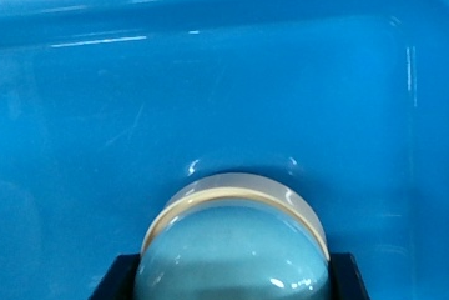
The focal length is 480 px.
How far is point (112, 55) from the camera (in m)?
0.15
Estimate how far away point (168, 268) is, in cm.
12.3
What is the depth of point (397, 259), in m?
0.16
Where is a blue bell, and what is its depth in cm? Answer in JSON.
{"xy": [233, 298], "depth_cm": 11.8}
